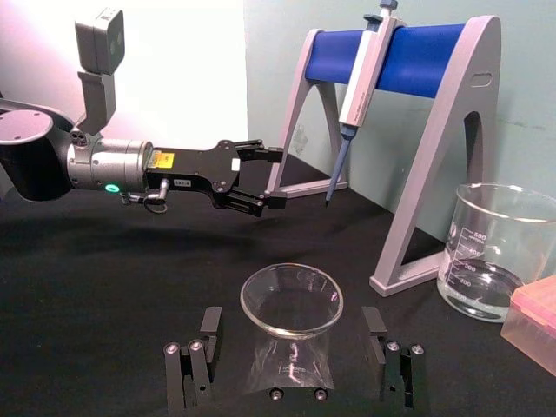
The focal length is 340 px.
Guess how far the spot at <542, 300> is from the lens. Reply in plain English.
The camera sees the spot at <542, 300> at a depth of 29.0 cm.

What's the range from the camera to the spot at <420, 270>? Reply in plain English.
The range from the camera to the spot at <420, 270> is 39.1 cm.

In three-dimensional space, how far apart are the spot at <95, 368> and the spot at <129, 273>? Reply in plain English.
The 3D distance between the spot at <95, 368> and the spot at <129, 273> comes to 13.4 cm.

